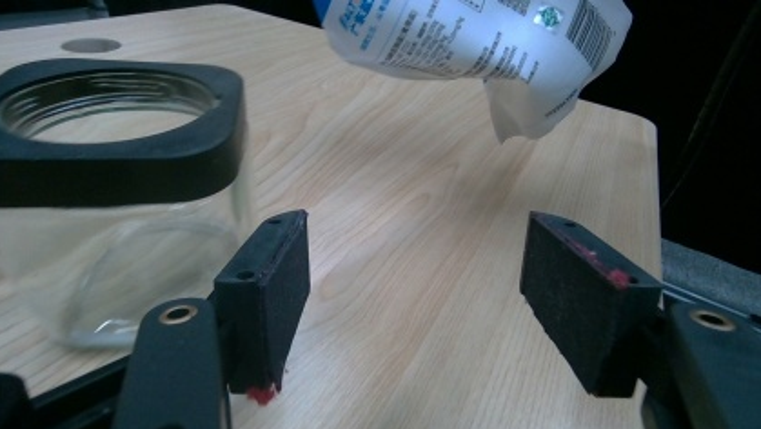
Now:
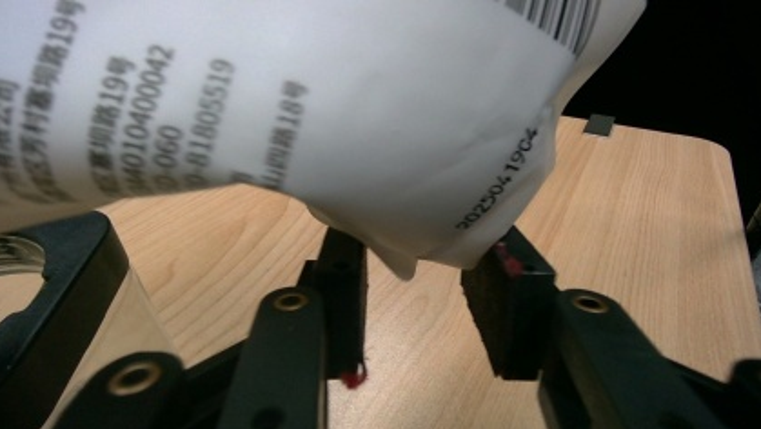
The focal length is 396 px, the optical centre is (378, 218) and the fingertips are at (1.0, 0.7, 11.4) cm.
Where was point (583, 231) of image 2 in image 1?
[544, 168]
